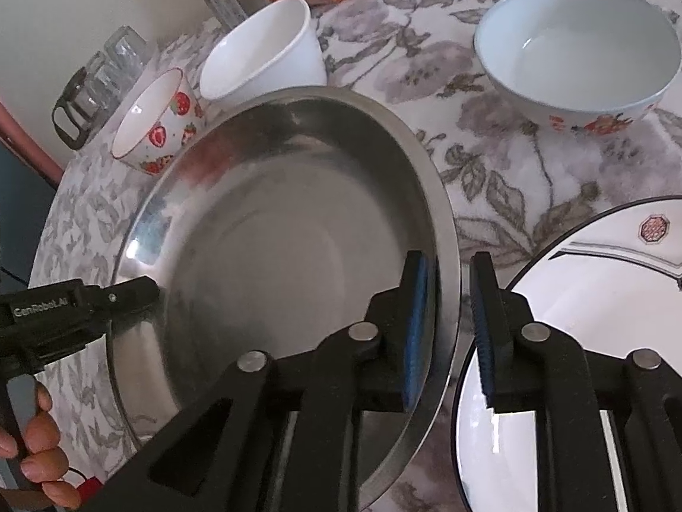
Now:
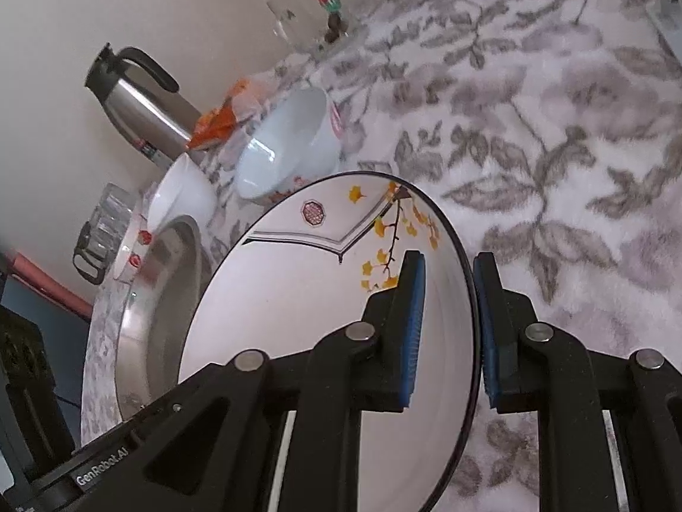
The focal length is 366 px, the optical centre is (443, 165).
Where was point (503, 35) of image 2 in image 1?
out of view
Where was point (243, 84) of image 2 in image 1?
out of view
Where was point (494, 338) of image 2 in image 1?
on the gripper
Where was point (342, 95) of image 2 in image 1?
hidden
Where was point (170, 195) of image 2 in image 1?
[242, 52]
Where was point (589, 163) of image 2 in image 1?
out of view
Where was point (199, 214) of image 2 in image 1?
hidden
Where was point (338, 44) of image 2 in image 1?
out of view
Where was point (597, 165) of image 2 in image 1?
out of view
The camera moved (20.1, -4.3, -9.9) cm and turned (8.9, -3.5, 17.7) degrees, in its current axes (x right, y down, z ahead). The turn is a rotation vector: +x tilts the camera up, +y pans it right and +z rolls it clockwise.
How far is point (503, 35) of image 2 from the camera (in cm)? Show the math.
In image 1: out of view, so can't triangulate
Depth by eye ~ 30.0 cm
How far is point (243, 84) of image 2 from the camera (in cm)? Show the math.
In image 1: out of view, so can't triangulate
Depth by eye ~ 48.2 cm
